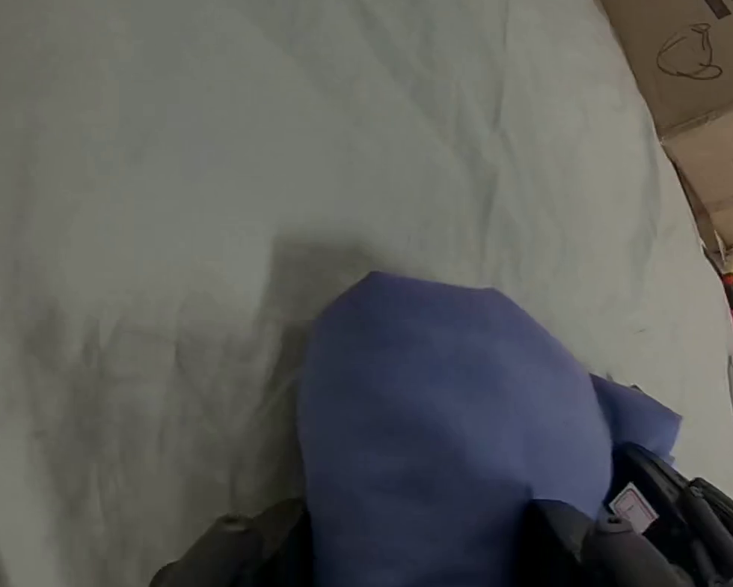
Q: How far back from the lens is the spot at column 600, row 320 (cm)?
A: 23.3 centimetres
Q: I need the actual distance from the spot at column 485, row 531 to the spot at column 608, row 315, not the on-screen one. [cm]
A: 20.5 centimetres
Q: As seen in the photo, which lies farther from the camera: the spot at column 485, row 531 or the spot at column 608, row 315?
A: The spot at column 608, row 315
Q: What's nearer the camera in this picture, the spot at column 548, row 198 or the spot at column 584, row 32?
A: The spot at column 548, row 198
